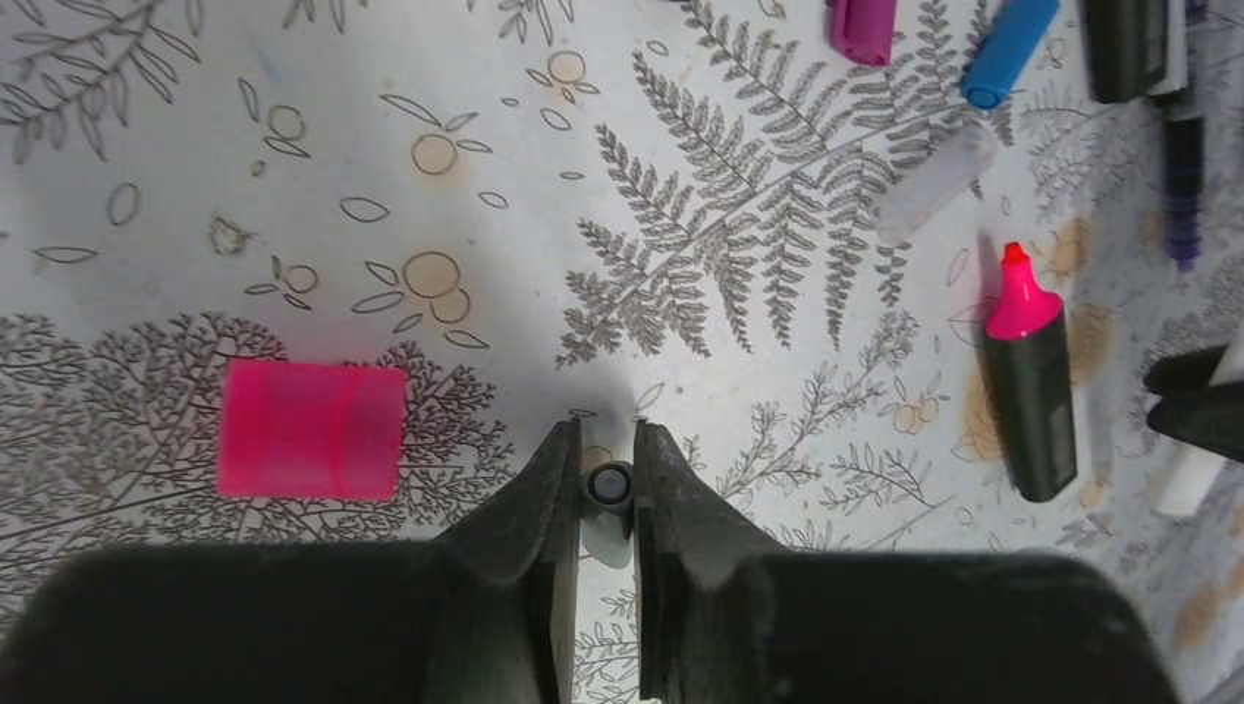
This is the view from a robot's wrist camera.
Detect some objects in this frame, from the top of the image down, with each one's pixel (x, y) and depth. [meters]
1. black marker: [1125, 40]; 0.188 m
2. blue marker cap: [999, 62]; 0.174 m
3. translucent plastic cap: [897, 214]; 0.176 m
4. pink highlighter: [1026, 349]; 0.193 m
5. pink plastic cap: [289, 430]; 0.114 m

